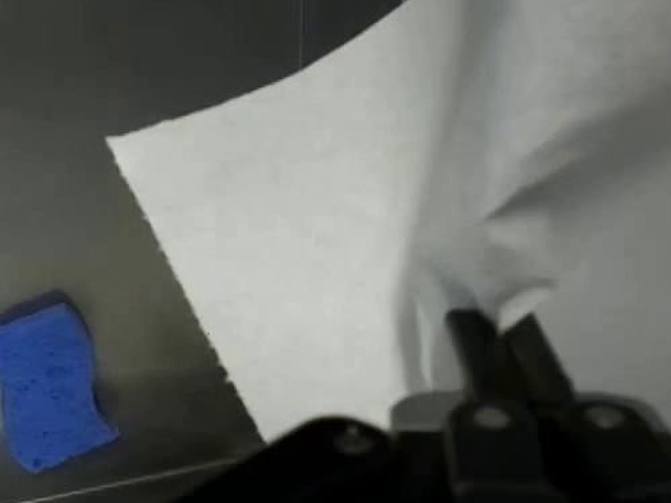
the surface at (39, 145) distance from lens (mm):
640
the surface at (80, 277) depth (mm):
687
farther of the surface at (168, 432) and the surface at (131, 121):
surface at (168, 432)
